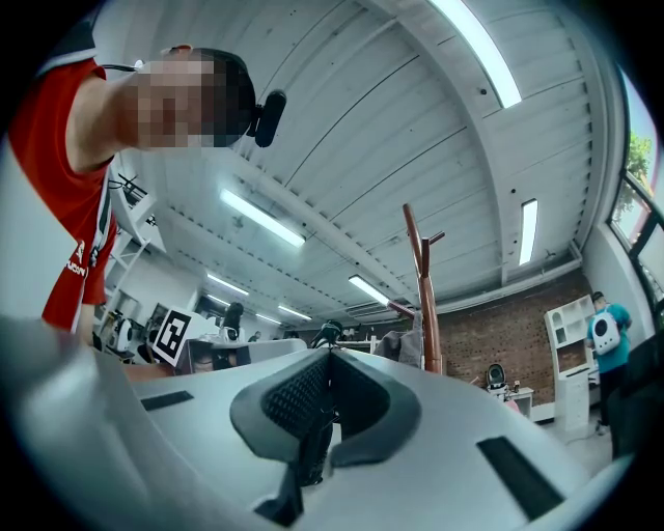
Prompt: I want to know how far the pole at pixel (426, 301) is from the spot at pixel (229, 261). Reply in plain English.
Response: The Euclidean distance from the pole at pixel (426, 301) to the spot at pixel (229, 261) measures 167.0 in.

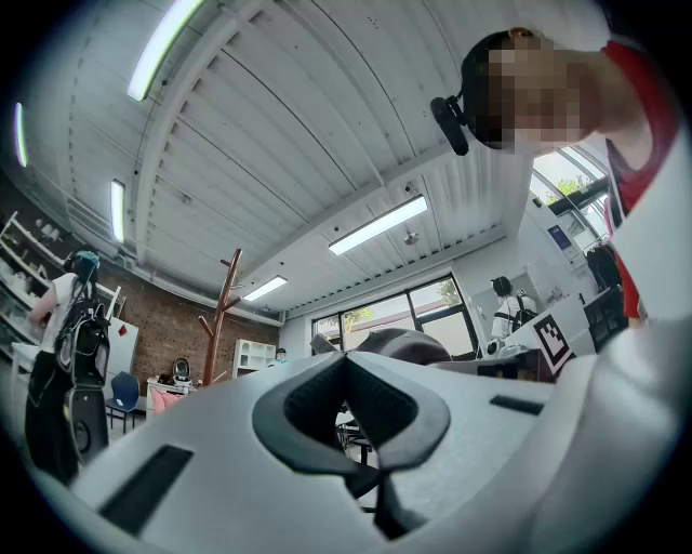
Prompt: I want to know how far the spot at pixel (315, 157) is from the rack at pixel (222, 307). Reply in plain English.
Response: The Euclidean distance from the spot at pixel (315, 157) to the rack at pixel (222, 307) measures 59.3 in.

